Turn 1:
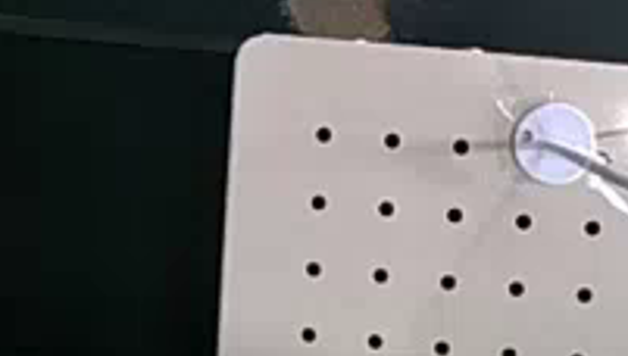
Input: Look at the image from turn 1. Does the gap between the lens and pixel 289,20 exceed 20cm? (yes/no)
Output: yes
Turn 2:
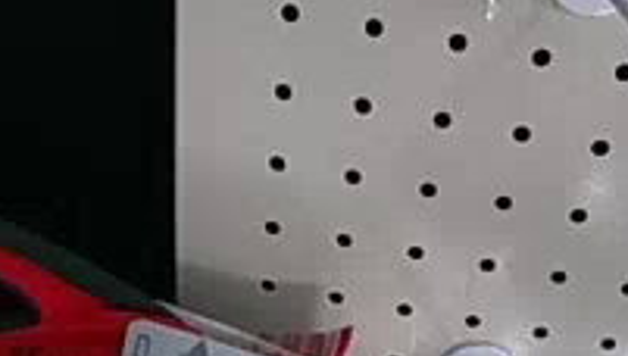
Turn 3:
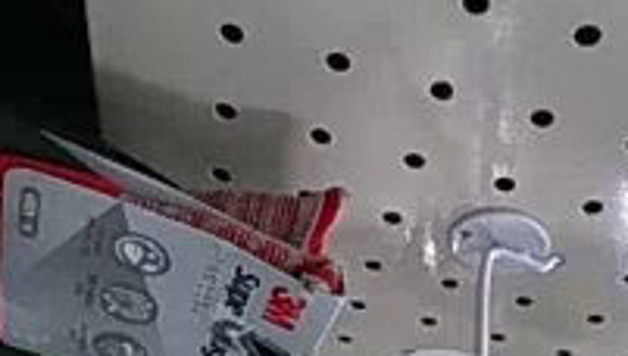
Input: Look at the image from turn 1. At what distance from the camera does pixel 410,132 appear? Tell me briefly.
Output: Maybe 28.3cm.
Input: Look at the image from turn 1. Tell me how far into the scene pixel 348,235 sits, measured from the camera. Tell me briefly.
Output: Maybe 29.3cm.
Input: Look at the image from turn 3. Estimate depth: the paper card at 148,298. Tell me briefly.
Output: It's roughly 19.0cm from the lens.
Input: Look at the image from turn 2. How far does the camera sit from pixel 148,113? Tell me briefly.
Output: That's 30.1cm.
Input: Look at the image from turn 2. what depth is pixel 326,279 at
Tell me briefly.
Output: Its depth is about 28.5cm.
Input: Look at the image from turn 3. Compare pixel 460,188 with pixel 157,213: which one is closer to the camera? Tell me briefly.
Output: Going with pixel 157,213.
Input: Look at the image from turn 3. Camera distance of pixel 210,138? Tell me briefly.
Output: Depth: 21.8cm.
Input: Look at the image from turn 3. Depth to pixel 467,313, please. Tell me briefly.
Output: Looks like 26.2cm.
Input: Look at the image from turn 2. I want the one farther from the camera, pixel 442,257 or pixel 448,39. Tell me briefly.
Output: Farther: pixel 442,257
